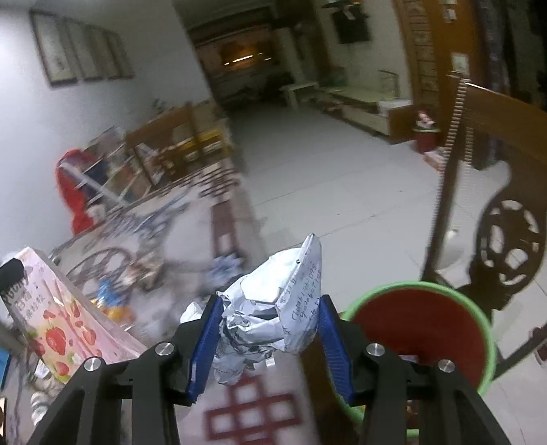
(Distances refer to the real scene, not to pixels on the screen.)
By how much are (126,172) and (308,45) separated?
12.778 ft

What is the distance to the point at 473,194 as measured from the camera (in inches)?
53.50

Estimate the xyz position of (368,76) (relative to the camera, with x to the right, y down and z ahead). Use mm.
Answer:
(1184, -1844, 2567)

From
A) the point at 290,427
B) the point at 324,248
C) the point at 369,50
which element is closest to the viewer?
the point at 290,427

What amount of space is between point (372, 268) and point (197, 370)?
125.3 cm

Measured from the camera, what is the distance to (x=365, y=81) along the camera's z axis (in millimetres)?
2692

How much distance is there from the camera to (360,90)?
9.099 feet

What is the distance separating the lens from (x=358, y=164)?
6.747 feet

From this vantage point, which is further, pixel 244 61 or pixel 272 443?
pixel 244 61

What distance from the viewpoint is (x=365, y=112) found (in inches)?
96.34

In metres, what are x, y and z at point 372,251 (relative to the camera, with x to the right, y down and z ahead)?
(0.537, 0.152, 1.278)

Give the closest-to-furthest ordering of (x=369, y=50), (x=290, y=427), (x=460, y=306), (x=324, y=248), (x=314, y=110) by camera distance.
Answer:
(x=290, y=427), (x=460, y=306), (x=324, y=248), (x=369, y=50), (x=314, y=110)

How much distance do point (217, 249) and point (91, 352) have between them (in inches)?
11.57

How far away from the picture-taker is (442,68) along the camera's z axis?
55.49 inches

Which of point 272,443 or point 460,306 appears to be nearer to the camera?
point 272,443

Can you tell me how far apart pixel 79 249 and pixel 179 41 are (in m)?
3.465

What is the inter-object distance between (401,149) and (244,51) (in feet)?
13.996

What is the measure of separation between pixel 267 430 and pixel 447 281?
556 millimetres

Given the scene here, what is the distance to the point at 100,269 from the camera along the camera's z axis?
1.652 feet

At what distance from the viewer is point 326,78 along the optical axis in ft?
11.775

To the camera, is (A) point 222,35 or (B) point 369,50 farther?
(A) point 222,35

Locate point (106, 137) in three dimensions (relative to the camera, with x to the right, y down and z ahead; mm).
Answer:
(-1205, -646, 1439)

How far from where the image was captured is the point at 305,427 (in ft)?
0.604
